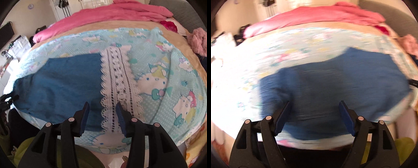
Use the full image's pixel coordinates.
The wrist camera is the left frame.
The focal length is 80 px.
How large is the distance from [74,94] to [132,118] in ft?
0.41

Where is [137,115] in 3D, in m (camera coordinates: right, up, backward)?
(0.061, -0.052, -0.122)

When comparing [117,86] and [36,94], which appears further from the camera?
[36,94]

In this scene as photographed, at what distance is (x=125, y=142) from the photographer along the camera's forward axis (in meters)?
0.12

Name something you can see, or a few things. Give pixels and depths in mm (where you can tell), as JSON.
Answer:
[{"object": "pale turquoise cartoon-cat blanket", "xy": [168, 80], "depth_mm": 143}, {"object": "cartoon-print bed cover", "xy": [168, 72], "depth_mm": 157}, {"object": "pink quilt", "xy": [116, 14]}]

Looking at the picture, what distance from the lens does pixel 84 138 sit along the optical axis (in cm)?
13.1

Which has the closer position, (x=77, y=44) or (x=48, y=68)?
(x=48, y=68)

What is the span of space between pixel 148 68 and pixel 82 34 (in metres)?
0.41

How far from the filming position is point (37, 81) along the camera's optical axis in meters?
0.22

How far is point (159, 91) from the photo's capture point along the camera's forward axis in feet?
0.45

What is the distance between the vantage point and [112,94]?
14.8 centimetres

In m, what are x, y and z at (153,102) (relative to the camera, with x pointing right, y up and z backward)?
(0.098, -0.034, -0.127)

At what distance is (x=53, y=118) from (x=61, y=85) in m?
0.08

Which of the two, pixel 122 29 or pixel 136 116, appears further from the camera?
pixel 122 29

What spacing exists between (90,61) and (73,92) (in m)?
0.10

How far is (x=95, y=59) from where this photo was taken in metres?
0.21

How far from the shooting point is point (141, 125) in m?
0.07

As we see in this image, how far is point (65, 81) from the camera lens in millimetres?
185
